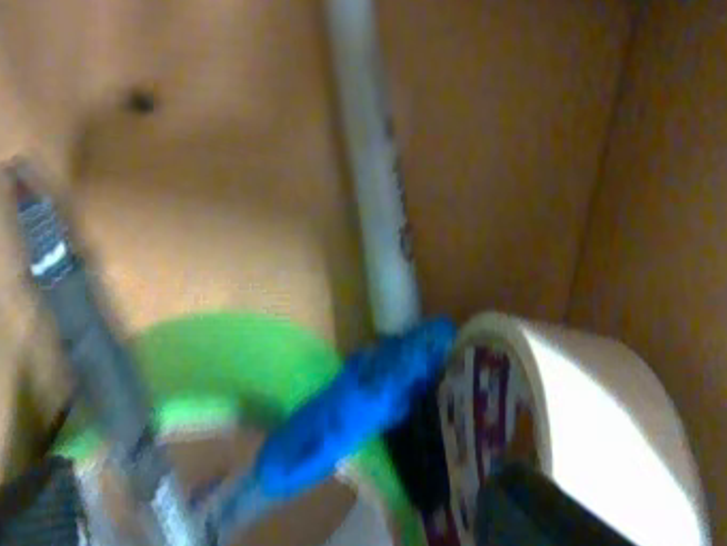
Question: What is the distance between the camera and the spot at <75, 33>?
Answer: 14.9 cm

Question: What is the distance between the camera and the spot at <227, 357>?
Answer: 15.4 cm

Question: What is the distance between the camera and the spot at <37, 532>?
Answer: 7.6 cm

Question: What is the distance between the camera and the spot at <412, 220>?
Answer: 17.7 cm

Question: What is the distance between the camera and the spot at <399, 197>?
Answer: 17.0 cm

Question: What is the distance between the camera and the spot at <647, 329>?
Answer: 15.0 cm

